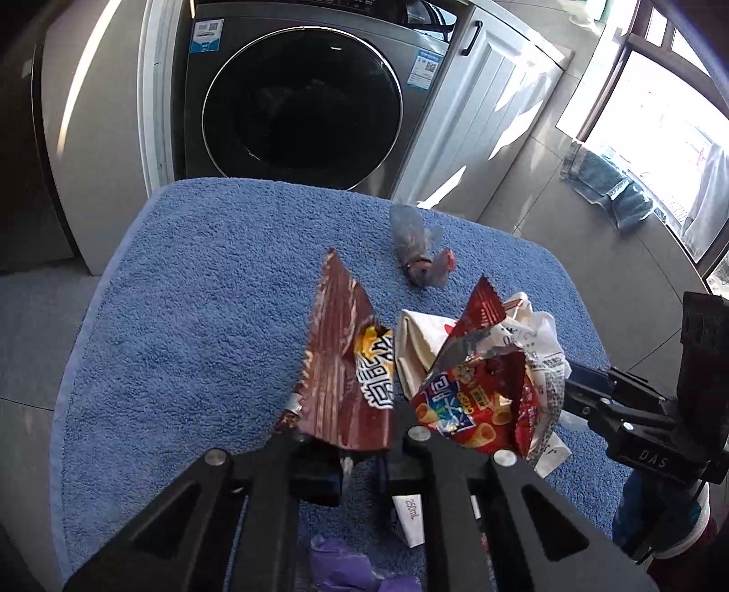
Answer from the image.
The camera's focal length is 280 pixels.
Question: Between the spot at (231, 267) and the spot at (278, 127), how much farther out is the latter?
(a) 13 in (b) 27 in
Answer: (a)

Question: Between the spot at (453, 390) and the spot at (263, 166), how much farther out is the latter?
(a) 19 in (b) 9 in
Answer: (a)

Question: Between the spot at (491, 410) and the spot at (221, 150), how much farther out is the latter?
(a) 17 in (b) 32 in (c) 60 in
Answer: (a)

